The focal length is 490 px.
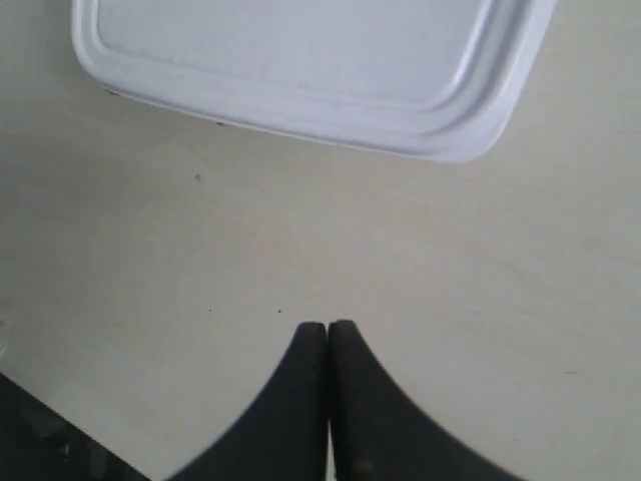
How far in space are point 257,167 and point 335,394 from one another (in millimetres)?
173

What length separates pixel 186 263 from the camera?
280 mm

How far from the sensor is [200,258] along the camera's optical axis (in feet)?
0.903

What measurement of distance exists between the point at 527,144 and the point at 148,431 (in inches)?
10.39

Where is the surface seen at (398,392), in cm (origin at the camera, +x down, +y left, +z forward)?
(2.9, -1.3, 8.5)

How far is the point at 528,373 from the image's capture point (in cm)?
19.8

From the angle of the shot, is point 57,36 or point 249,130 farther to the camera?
point 57,36

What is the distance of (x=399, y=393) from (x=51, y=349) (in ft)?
1.073

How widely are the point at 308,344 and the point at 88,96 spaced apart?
0.273 meters

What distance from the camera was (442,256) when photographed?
212 mm

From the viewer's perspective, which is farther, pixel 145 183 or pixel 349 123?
pixel 145 183

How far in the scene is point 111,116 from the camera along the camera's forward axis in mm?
303

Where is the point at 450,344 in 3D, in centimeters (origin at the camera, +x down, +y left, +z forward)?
(5.3, -5.6, 21.2)

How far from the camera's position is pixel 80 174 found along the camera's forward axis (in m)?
0.318

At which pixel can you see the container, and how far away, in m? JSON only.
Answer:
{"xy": [300, 60], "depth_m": 0.166}

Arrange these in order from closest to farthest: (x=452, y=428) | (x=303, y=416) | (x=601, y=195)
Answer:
(x=303, y=416) < (x=601, y=195) < (x=452, y=428)

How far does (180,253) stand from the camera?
11.09 inches

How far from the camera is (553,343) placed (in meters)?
0.193
